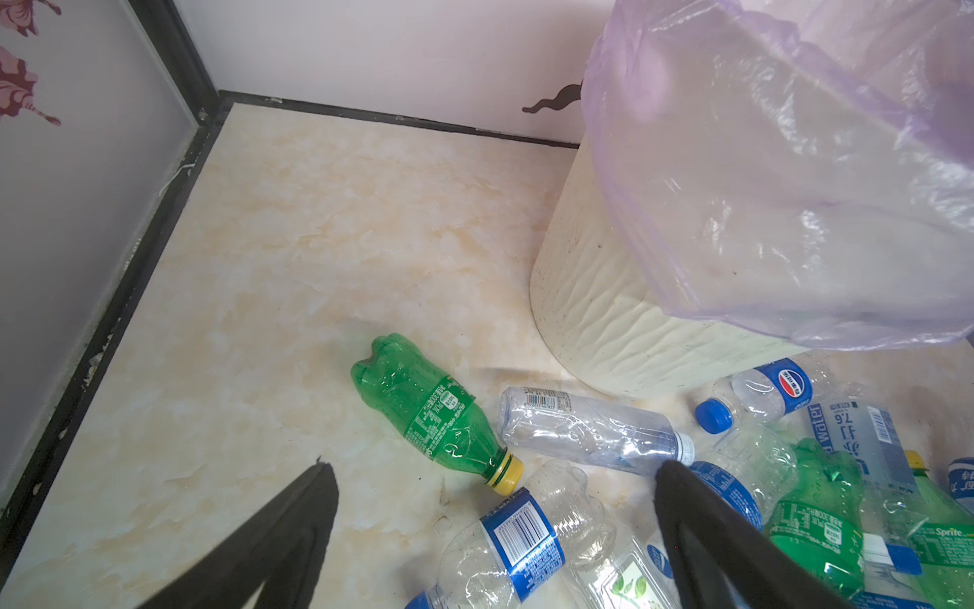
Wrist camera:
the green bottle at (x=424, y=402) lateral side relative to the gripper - left
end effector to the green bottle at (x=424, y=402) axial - 14.8cm
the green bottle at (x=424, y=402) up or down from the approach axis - down
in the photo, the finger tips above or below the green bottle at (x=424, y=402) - below
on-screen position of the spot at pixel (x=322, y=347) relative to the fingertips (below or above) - above
